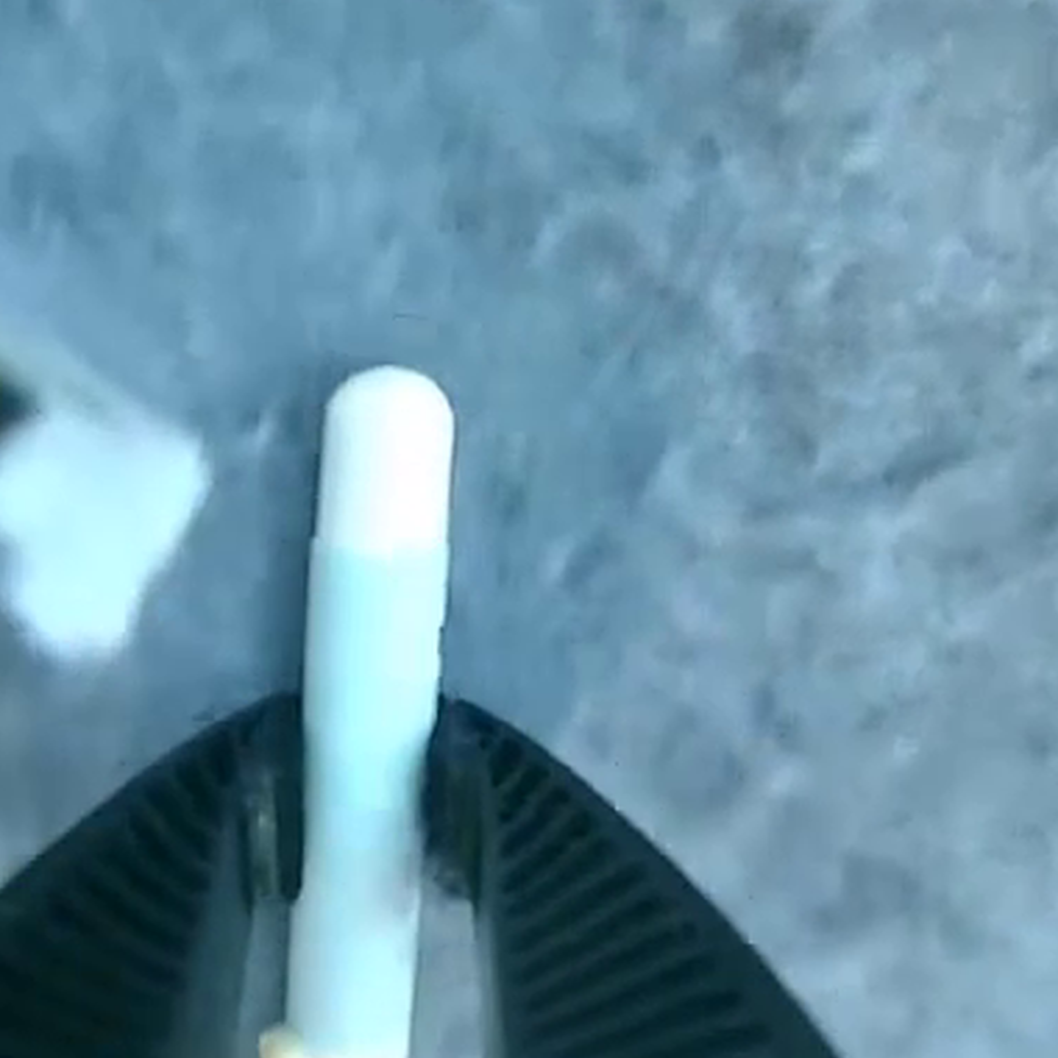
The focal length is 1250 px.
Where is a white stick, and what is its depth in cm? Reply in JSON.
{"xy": [377, 580], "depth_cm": 10.3}
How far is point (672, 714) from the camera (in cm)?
11.4
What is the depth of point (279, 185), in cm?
10.3
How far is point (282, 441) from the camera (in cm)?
10.8
